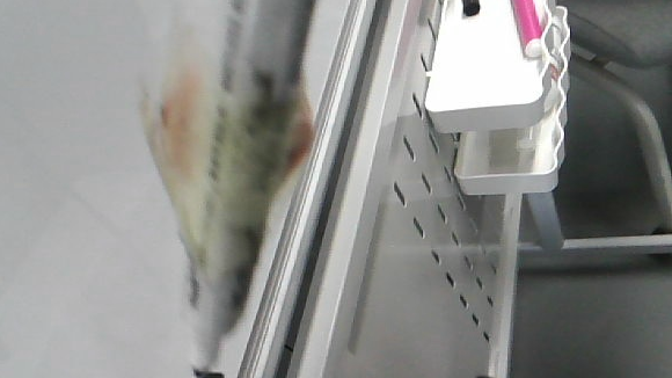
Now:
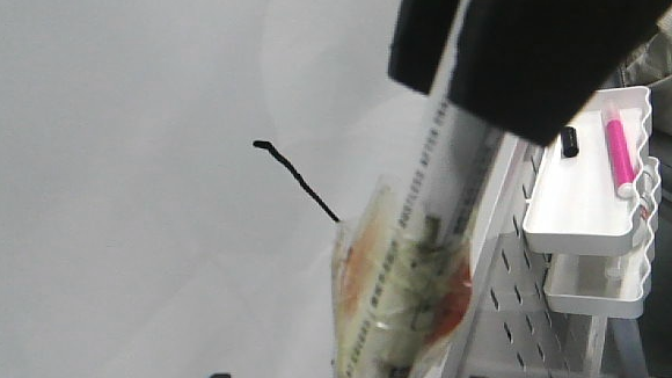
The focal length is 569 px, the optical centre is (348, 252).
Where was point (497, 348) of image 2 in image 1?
[408, 247]
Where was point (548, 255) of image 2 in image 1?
[457, 135]
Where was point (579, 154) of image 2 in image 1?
[481, 11]
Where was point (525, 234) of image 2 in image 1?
[429, 114]
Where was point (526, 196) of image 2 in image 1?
[426, 68]
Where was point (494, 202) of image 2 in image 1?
[386, 79]
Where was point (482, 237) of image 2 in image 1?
[376, 122]
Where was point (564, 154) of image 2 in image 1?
[465, 13]
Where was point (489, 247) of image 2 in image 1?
[387, 134]
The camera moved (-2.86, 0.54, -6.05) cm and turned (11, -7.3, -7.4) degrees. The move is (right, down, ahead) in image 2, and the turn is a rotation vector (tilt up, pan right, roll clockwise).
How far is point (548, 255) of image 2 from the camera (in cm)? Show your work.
Same point in image 1: (457, 135)
Lens distortion: small
With the camera's turn undone = (457, 135) rotated by (-11, 7.3, 7.4) degrees = (539, 264)
Shift in x = 539 - 548 = -9 px, too small to triangulate
Depth by eye ≈ 54.9 cm
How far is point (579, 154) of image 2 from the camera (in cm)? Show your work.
Same point in image 1: (481, 11)
Lens distortion: small
With the camera's turn undone = (481, 11) rotated by (-11, 7.3, 7.4) degrees = (573, 147)
Shift in y = 147 - 154 = -7 px, too small to triangulate
Depth by eye ≈ 54.2 cm
